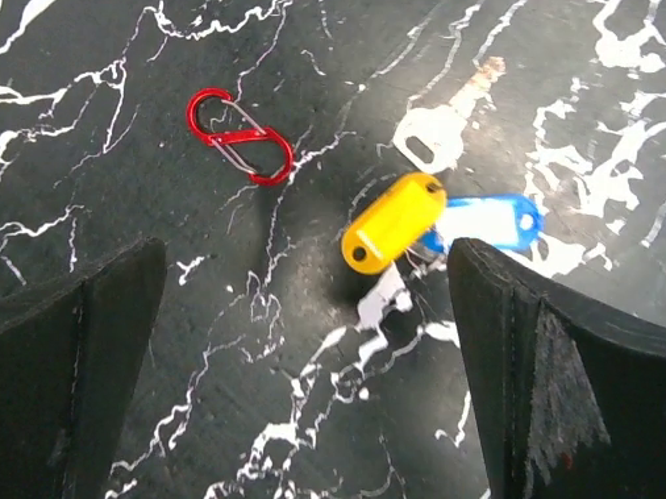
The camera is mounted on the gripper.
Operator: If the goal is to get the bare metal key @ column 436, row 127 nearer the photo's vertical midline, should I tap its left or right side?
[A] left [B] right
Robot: [B] right
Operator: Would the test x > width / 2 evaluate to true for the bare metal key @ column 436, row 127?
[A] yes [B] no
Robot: [A] yes
